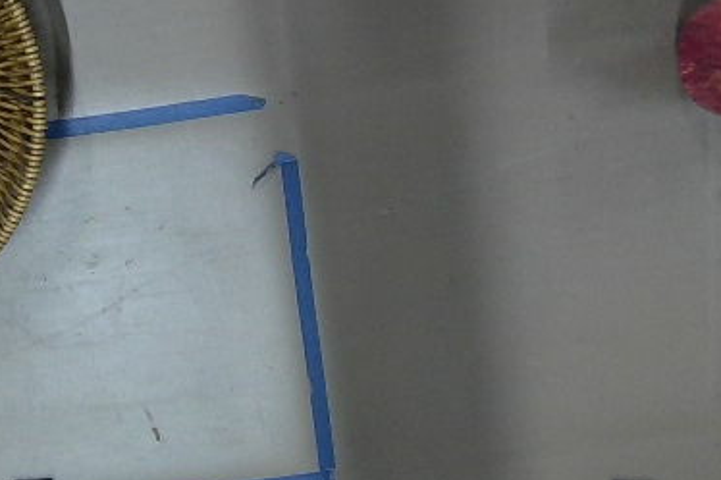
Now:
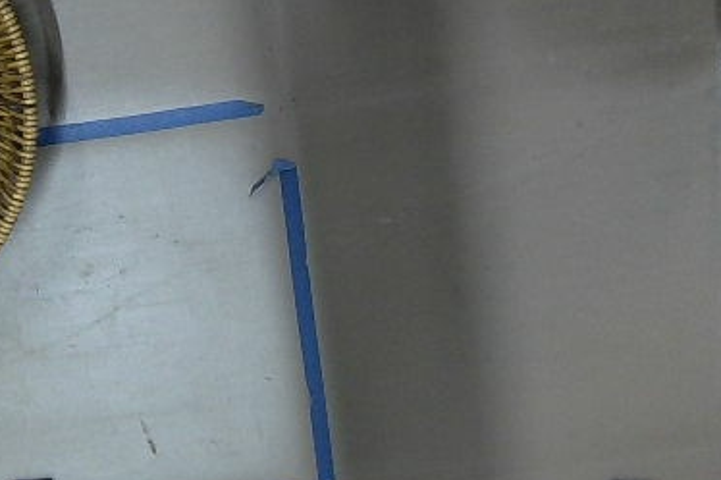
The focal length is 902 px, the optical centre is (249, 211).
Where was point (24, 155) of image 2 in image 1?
[33, 146]
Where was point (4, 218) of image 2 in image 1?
[14, 208]
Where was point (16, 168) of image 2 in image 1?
[25, 159]
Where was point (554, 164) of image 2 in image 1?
[548, 157]
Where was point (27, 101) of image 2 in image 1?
[37, 93]
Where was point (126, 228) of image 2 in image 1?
[131, 219]
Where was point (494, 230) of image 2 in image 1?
[490, 221]
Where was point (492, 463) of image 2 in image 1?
[490, 452]
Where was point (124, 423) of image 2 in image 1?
[129, 411]
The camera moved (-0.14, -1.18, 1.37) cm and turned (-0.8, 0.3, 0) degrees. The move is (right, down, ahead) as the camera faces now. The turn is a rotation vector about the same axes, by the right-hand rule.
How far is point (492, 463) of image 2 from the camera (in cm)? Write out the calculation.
Match in image 1: (490, 452)
Lens distortion: small
With the camera's turn undone = (490, 452) rotated by (0.8, -0.3, 0) degrees = (484, 438)
Shift in y = 438 - 463 = -25 px
Pixels from centre = 438 - 211 = 227 px
Depth = (focal length * move down - pixels from centre * move ahead) / shift = (902 * (-1.18) - 227 * 1.37) / (-25) = (-1064.36 - 310.99) / (-25) = -1375.35 / (-25) = 55.0 cm
